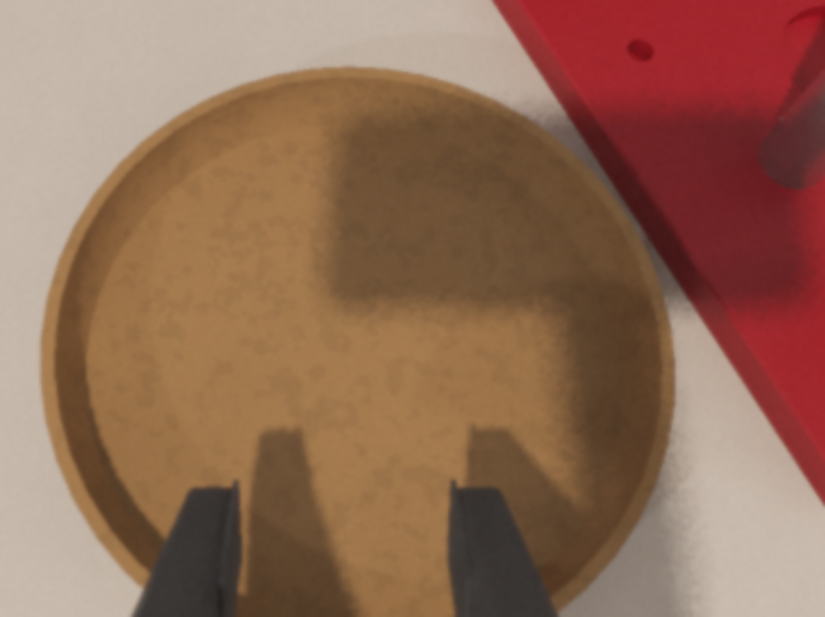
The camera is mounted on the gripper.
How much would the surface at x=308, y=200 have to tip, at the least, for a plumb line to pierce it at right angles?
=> 0 degrees
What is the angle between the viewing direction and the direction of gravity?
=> 22 degrees
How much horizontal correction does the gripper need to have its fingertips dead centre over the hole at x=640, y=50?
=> 10.6 centimetres
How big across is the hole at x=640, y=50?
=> 0.5 centimetres
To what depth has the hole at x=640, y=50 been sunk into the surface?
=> 0.5 centimetres
